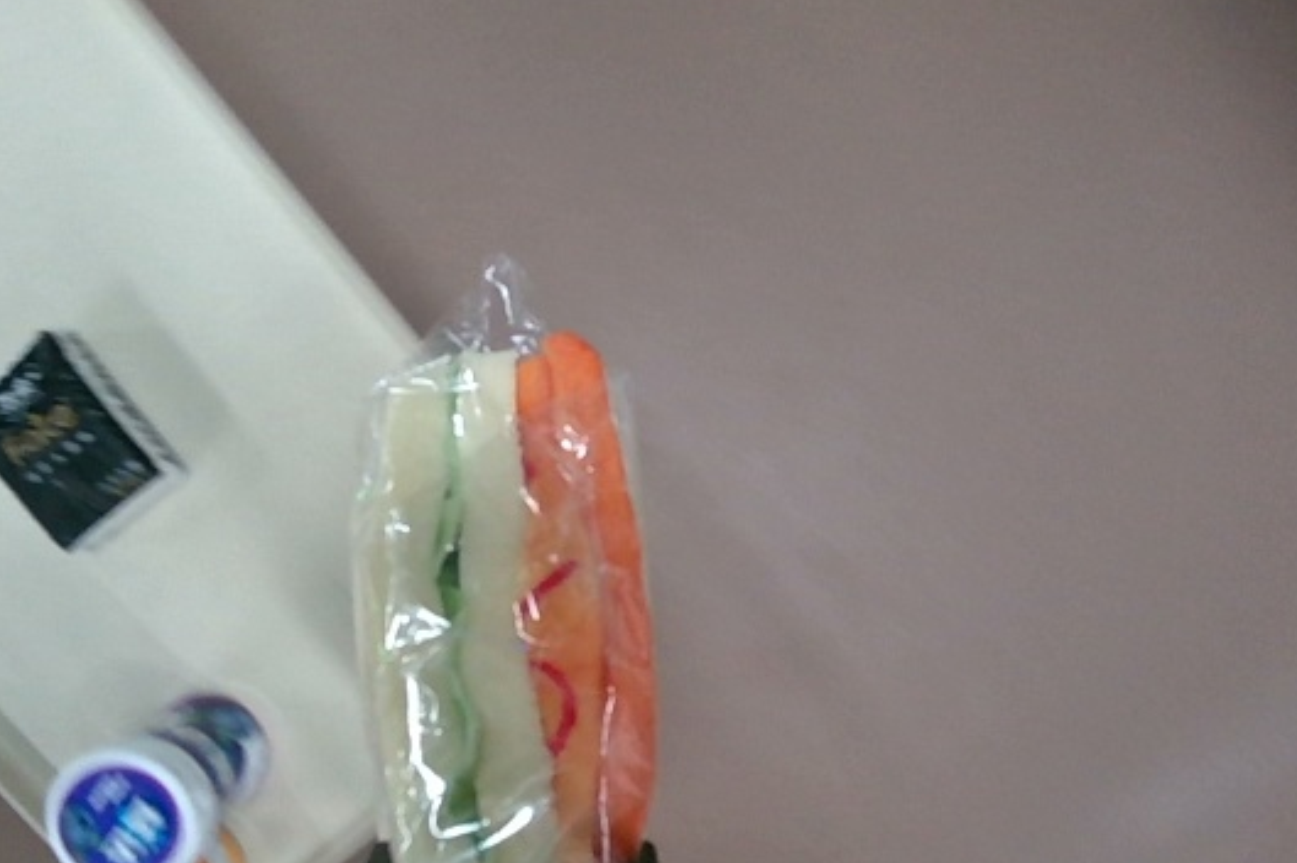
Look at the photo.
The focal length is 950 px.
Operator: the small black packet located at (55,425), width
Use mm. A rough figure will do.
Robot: 71
